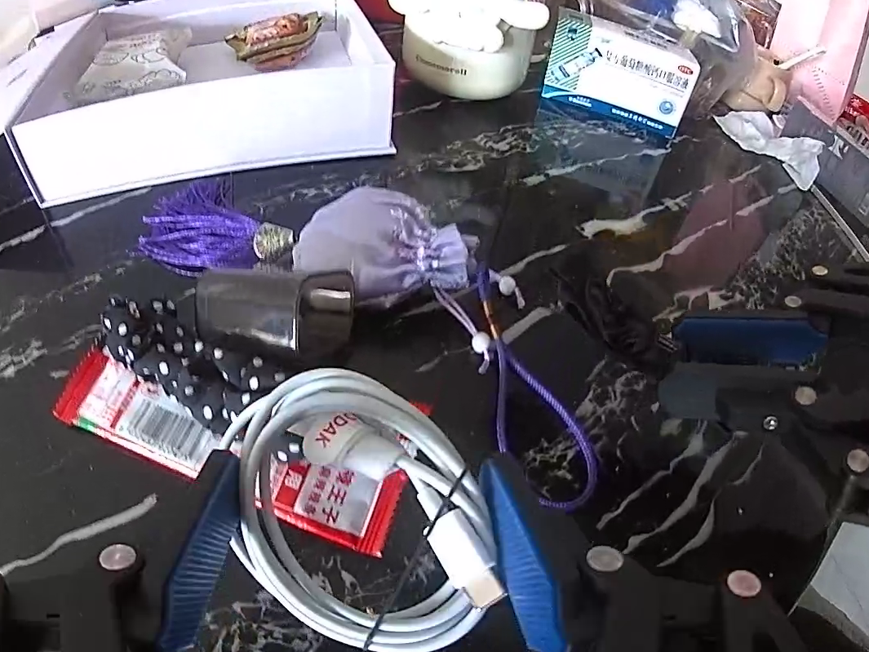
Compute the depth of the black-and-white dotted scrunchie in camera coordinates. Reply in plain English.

The z-distance from the camera to the black-and-white dotted scrunchie is 16.6 centimetres.

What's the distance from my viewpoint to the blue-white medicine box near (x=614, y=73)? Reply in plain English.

The scene depth at the blue-white medicine box near (x=614, y=73) is 32.0 centimetres.

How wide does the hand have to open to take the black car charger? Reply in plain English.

Width-wise, the black car charger comes in at 3.0 centimetres.

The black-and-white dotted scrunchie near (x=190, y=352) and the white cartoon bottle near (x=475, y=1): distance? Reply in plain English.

The black-and-white dotted scrunchie and the white cartoon bottle are 26.2 centimetres apart.

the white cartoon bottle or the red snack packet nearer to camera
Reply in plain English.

Looking at the white cartoon bottle and the red snack packet, the camera sits closer to the red snack packet.

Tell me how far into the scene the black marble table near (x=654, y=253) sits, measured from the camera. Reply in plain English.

The black marble table sits 25.1 centimetres from the camera.

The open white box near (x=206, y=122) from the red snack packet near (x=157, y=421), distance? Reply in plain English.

The direct distance between the open white box near (x=206, y=122) and the red snack packet works out to 16.7 centimetres.

